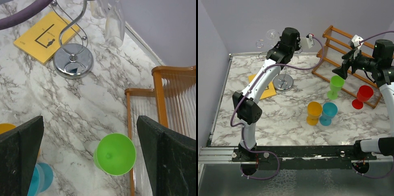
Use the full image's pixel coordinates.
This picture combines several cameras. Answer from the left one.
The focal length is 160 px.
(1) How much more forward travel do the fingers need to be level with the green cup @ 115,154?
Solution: 2.7in along the approach axis.
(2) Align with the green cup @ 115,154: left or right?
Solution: Confirmed: right.
